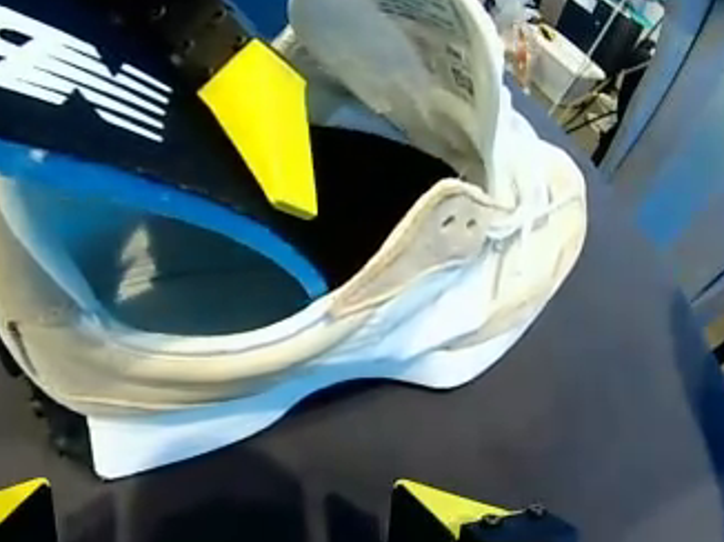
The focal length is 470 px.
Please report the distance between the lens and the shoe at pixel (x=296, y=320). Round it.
About 0.12m

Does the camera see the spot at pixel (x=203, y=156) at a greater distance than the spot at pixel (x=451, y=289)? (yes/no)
No

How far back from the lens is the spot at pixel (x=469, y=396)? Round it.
About 0.22m

